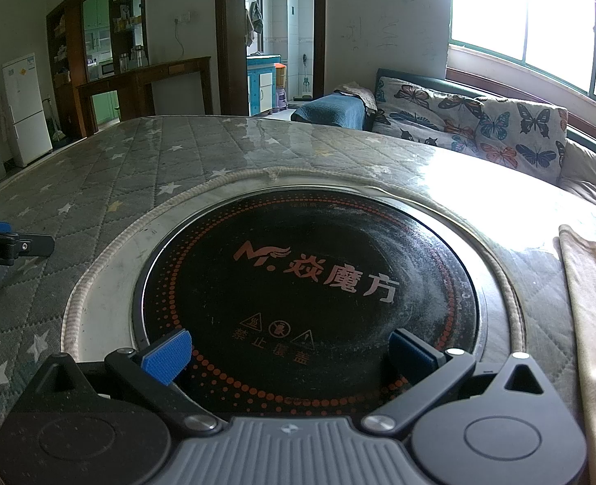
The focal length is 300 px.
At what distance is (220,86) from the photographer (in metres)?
2.183

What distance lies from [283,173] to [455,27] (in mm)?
2552

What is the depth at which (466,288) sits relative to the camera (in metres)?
0.191

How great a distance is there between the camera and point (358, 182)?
0.318 metres

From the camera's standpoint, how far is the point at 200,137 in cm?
44.6

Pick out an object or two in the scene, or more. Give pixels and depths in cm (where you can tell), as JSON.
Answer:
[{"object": "black induction plate", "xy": [310, 288], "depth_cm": 19.3}, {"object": "beige garment", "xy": [592, 324]}]

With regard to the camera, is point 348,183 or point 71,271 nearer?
point 71,271

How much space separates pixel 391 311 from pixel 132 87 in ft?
6.867

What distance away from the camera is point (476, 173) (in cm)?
37.2

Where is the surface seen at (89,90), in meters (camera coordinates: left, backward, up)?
(1.605, -1.750, 1.225)

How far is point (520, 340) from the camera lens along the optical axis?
0.495ft

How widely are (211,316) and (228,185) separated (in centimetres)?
17.0

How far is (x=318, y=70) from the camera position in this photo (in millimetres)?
1823

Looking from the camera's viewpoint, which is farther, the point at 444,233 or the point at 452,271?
the point at 444,233

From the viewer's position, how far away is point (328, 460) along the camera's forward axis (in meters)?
0.044

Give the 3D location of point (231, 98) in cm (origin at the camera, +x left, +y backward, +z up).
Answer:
(52.7, -223.3, 117.1)

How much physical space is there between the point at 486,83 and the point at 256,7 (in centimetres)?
289.1

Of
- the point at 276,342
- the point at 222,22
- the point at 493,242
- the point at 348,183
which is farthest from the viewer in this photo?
the point at 222,22
